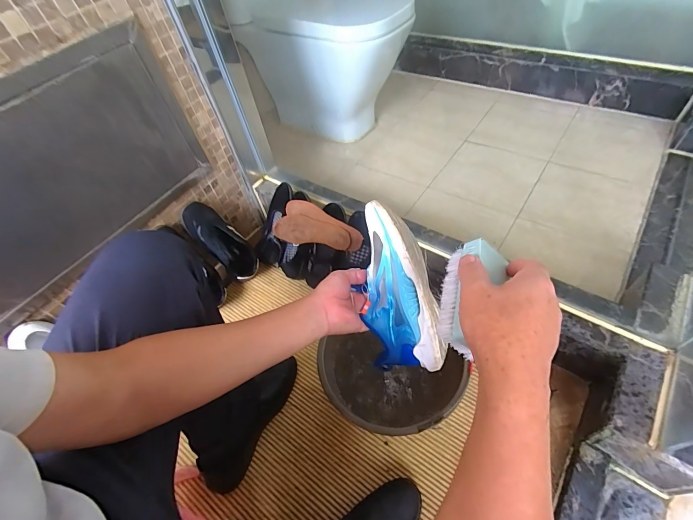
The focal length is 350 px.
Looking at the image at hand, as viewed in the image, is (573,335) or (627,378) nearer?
(627,378)

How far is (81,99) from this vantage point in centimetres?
66.8

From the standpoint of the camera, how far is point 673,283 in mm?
714

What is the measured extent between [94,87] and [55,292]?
1.441ft

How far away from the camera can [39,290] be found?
74.3 centimetres

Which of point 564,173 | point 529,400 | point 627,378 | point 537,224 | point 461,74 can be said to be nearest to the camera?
point 529,400

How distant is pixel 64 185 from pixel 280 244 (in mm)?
494

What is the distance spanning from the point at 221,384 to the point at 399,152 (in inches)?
44.64

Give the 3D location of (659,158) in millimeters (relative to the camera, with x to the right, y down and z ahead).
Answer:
(1035, -335, 1151)

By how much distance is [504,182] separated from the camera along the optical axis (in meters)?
1.179

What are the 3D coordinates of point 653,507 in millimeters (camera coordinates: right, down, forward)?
(532, 429, 604)

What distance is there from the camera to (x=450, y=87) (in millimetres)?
1589

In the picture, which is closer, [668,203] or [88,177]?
[88,177]

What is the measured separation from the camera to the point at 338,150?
4.575ft

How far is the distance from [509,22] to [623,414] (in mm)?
1497

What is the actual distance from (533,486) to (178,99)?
946mm

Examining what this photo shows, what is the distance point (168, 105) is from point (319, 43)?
57.2 cm

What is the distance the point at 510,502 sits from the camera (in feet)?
0.661

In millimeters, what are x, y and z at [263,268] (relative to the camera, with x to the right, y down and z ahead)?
(-246, 23, 1041)

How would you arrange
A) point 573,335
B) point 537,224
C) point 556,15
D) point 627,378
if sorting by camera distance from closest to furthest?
1. point 627,378
2. point 573,335
3. point 537,224
4. point 556,15

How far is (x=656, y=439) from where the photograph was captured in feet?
1.788

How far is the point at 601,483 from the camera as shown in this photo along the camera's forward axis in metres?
0.607

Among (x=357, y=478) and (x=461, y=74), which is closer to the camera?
(x=357, y=478)
